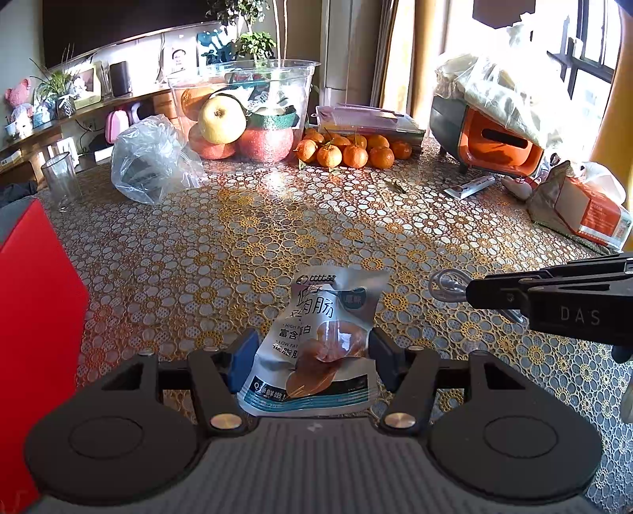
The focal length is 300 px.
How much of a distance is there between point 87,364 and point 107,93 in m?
1.825

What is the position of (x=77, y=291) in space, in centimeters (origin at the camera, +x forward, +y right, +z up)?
(19.2, -20.0, -2.4)

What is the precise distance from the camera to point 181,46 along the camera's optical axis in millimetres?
1249

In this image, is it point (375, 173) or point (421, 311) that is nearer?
point (421, 311)

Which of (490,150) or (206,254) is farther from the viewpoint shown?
(490,150)

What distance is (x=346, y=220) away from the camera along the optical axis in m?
0.313

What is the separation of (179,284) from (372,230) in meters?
0.194

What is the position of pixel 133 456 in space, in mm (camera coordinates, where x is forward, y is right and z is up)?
(43, -37, -40)

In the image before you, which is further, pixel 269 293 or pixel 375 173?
pixel 375 173

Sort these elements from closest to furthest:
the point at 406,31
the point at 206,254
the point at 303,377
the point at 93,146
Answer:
the point at 303,377
the point at 206,254
the point at 406,31
the point at 93,146

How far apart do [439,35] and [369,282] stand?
1.525 meters

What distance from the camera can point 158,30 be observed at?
1077 millimetres

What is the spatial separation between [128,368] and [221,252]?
19.8cm

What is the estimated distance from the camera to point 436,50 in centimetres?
108.7

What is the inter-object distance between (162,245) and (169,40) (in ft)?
5.604

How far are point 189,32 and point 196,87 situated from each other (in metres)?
1.461

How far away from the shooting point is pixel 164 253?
264mm

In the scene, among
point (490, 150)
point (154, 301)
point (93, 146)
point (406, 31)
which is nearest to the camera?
point (154, 301)

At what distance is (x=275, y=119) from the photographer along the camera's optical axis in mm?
369

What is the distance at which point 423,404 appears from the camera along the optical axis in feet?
0.208

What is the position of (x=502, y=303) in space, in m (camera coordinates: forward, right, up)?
(0.139, 0.104, -0.022)

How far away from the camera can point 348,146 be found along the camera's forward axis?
15.77 inches

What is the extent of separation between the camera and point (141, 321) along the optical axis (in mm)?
204
